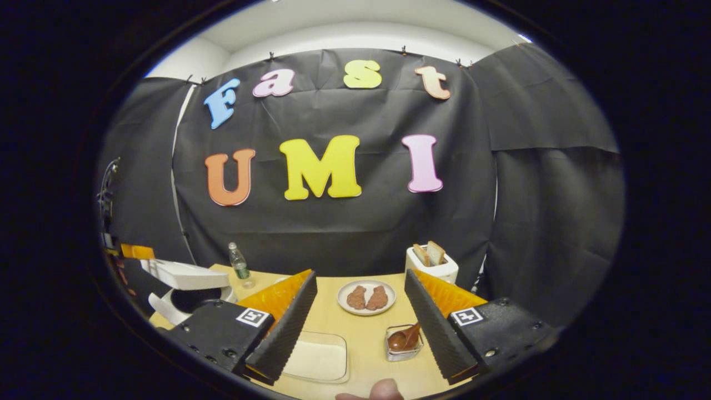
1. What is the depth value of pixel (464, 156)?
The camera is 31.1 inches from pixel (464, 156).
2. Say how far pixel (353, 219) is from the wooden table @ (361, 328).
That's roughly 20.8 inches.
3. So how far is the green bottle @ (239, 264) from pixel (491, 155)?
53.9 inches
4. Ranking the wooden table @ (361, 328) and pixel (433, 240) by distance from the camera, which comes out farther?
Pixel (433, 240) is further.
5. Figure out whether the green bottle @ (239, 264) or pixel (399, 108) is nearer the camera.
Should be the green bottle @ (239, 264).
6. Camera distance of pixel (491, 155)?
Approximately 30.9 inches.
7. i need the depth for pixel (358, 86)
Roughly 28.5 inches.
